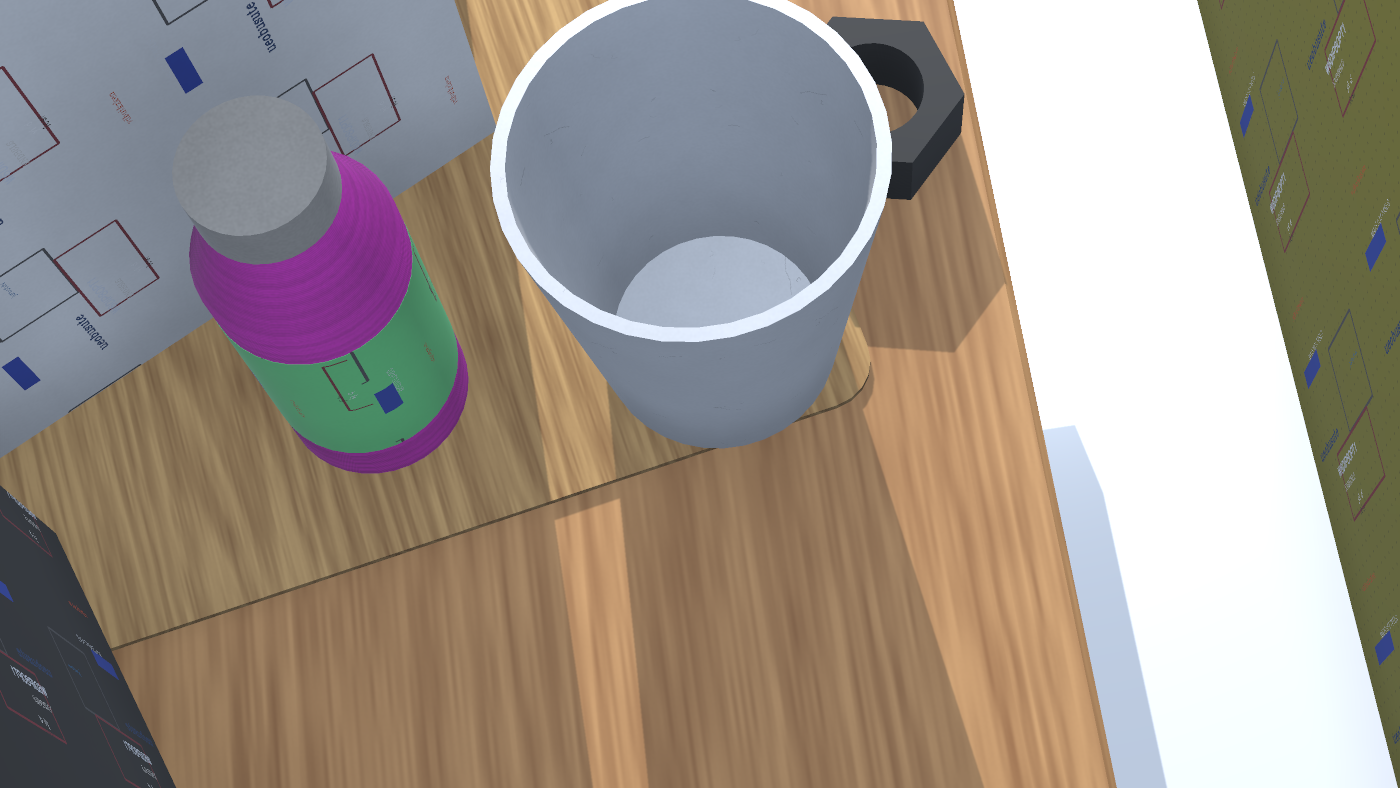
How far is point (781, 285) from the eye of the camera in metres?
0.523

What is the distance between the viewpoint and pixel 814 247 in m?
0.508

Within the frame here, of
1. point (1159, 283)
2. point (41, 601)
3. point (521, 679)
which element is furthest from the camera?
point (1159, 283)

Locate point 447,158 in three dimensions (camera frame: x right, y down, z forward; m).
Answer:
(-0.063, -0.059, 0.543)

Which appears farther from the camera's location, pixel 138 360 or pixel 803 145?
pixel 138 360

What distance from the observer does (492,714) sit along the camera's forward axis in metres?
0.497

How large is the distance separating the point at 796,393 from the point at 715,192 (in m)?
0.056

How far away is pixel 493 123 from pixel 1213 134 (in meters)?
0.836

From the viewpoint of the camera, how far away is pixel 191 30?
440 millimetres

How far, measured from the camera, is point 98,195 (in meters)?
0.465

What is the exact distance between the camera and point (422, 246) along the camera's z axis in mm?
538

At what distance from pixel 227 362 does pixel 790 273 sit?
0.139m

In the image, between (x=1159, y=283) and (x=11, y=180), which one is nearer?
(x=11, y=180)

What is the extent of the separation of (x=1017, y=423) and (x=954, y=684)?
6.5 centimetres

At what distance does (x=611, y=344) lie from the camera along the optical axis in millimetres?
436

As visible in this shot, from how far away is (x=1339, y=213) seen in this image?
109.7cm

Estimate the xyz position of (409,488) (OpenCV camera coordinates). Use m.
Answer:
(-0.069, 0.022, 0.516)
